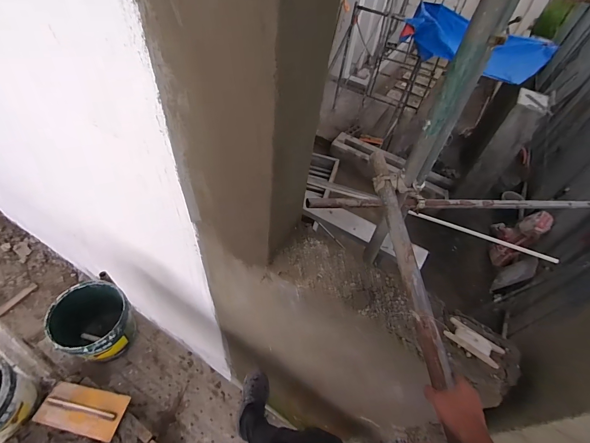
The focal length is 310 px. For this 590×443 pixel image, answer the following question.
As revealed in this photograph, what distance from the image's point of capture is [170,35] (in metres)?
0.602

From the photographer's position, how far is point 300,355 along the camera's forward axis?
142.0 cm

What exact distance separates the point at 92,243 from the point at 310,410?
1819 millimetres

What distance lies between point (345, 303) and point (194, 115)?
63.7cm

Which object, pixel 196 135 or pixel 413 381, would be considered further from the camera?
pixel 413 381

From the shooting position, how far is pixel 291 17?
19.43 inches

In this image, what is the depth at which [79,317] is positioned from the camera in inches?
56.38

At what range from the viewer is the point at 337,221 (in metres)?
1.821

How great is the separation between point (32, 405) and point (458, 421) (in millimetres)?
1562

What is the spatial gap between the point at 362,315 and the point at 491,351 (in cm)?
33.7

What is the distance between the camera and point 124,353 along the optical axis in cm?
151.8

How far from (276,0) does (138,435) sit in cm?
150.0

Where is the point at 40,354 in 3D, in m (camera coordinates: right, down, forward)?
(-1.207, 0.630, 1.485)

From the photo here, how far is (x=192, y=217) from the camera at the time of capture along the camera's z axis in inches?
41.74

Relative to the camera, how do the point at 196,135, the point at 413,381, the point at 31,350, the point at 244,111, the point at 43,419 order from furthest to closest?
1. the point at 31,350
2. the point at 43,419
3. the point at 413,381
4. the point at 196,135
5. the point at 244,111

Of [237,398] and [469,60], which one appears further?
[237,398]

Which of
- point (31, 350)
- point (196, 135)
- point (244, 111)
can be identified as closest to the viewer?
point (244, 111)

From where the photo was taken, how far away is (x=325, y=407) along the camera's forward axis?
1.735 metres

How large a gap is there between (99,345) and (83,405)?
22.6 cm

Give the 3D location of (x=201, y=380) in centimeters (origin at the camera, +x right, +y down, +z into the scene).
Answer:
(-44.3, 75.2, 147.9)

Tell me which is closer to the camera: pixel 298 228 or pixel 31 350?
pixel 298 228

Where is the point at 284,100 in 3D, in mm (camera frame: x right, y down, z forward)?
(-21, -229, 594)

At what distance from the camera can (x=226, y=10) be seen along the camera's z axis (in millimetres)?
510
